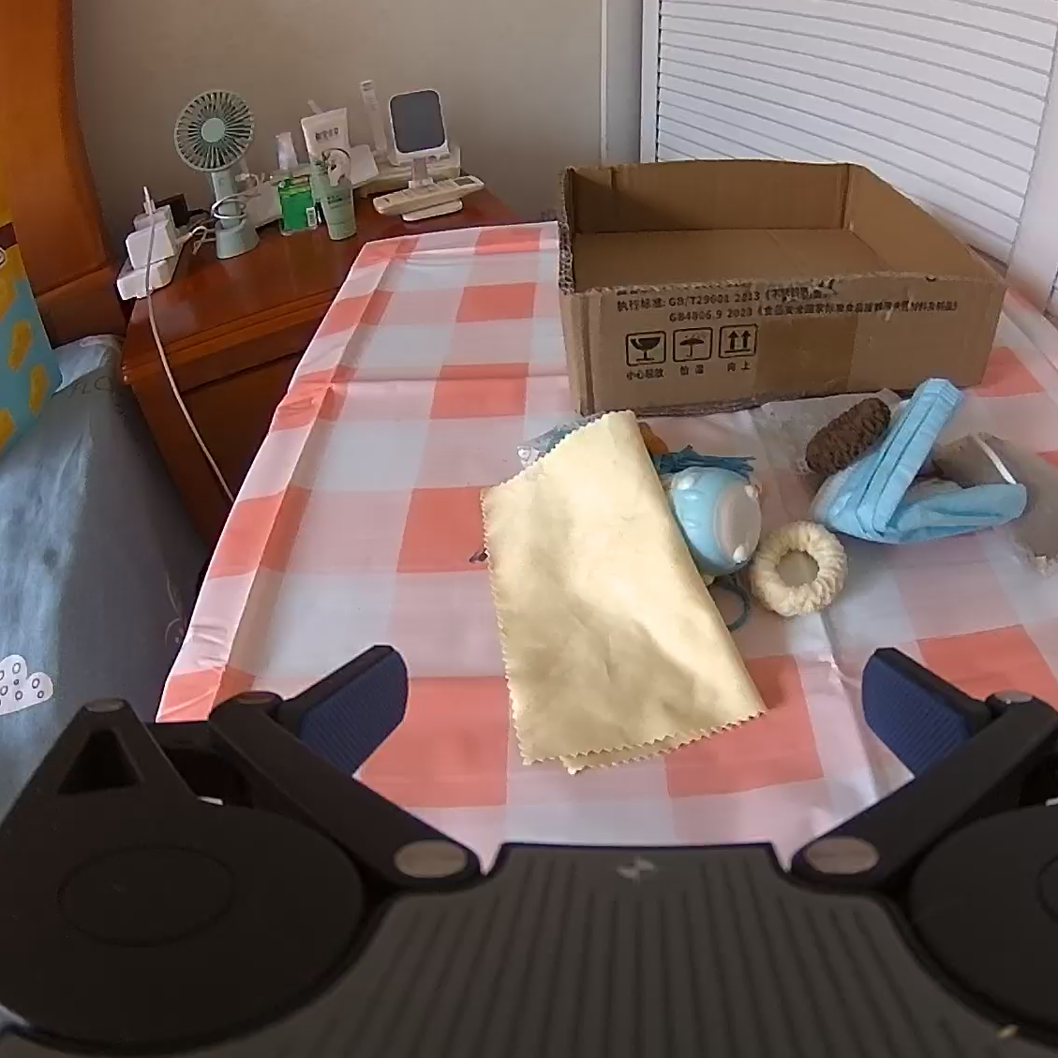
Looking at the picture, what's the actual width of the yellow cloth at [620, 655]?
roughly 85 mm

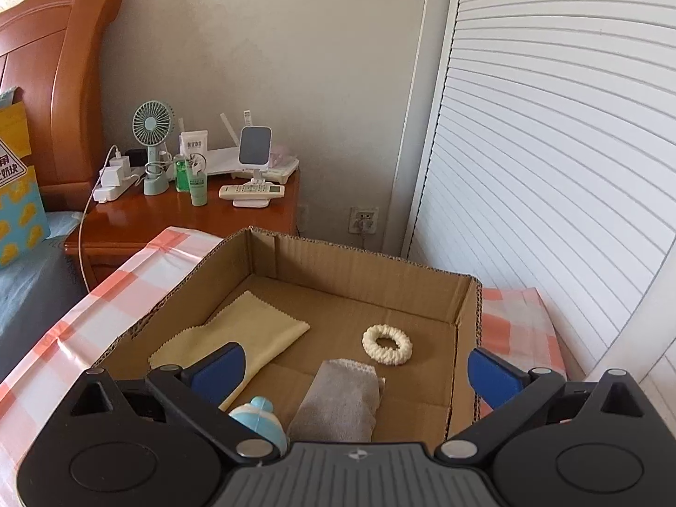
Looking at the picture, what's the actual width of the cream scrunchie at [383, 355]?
roughly 44 mm

